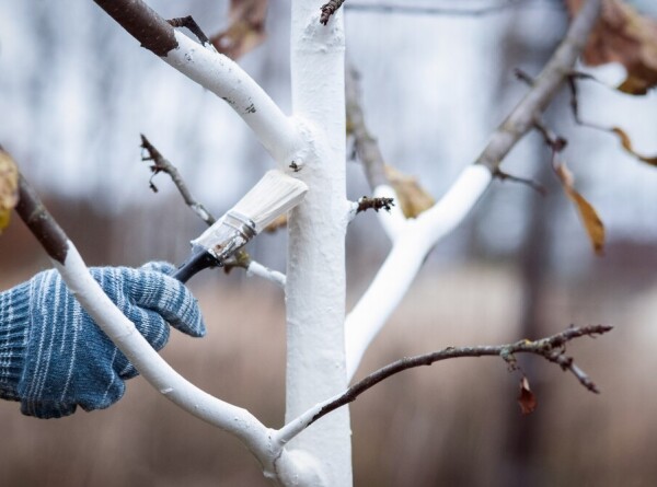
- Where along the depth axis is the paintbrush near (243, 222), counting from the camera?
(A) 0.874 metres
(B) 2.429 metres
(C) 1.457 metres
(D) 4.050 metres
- (A) 0.874 metres
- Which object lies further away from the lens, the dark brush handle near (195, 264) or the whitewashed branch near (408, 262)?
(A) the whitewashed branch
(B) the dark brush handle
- (A) the whitewashed branch
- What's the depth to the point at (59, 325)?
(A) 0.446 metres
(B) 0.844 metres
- (B) 0.844 metres
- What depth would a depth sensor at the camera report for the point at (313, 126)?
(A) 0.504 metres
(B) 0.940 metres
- (B) 0.940 metres
